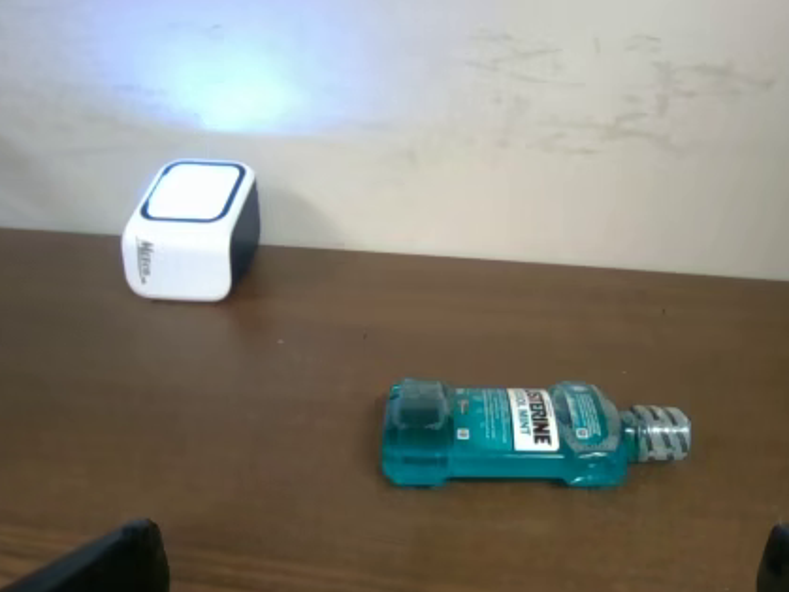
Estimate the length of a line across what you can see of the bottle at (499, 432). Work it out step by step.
Actual span ≈ 17.4 cm
Endpoints: (385, 432), (690, 432)
Apparent span = 690 − 385 = 305 px
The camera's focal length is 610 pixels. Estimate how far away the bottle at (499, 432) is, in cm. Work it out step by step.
Distance = focal length × actual span ÷ apparent span = 610 × 17.4 ÷ 305 = 34.8 cm
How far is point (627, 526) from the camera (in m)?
0.323
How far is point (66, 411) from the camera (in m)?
0.386
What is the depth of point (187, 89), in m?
0.569
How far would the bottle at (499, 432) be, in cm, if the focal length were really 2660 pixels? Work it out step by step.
Distance = focal length × actual span ÷ apparent span = 2660 × 17.4 ÷ 305 = 151.8 cm
